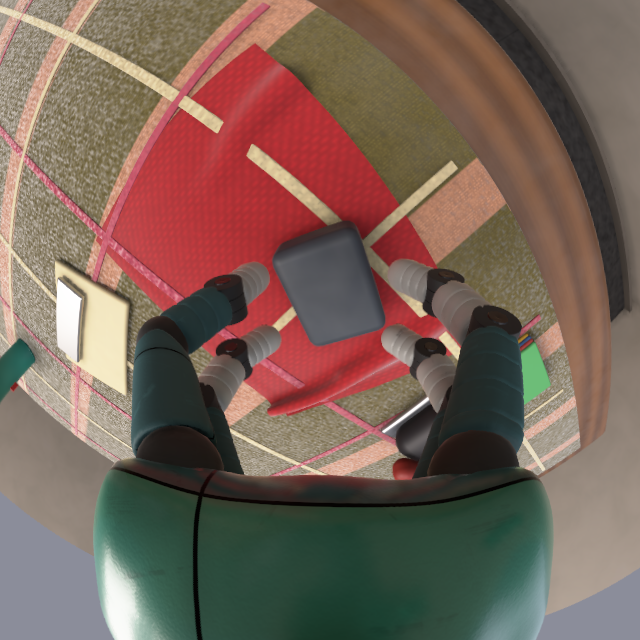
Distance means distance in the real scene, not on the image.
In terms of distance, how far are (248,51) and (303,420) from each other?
0.36 metres

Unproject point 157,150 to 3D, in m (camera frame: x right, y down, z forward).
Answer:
(-0.123, -0.128, 0.153)

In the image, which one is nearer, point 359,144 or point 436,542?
point 436,542

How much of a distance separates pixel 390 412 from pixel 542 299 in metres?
0.21

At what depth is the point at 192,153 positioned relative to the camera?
15.7 cm

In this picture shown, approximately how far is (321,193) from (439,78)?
4.90 inches

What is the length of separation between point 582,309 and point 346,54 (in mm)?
342

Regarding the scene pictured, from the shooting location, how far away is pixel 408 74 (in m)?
0.12

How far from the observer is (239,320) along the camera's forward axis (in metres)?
0.11

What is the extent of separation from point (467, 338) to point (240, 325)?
0.20 metres

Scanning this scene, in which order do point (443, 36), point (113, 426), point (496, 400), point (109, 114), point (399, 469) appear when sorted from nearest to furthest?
point (496, 400) < point (443, 36) < point (109, 114) < point (399, 469) < point (113, 426)

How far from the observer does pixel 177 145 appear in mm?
153

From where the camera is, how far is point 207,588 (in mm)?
18

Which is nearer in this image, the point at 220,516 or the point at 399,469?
the point at 220,516

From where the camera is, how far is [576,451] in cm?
42.4

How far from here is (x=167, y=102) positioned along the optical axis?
0.437ft

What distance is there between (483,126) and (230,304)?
207 mm

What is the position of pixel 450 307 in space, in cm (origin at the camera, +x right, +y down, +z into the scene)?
(4.6, -0.4, 8.9)

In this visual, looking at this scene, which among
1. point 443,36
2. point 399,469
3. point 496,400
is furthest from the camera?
point 399,469

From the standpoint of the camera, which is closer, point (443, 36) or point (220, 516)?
point (220, 516)

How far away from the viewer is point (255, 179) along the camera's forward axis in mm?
169

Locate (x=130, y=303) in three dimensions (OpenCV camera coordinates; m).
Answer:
(-0.192, -0.017, 0.230)

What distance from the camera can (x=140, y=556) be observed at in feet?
0.07
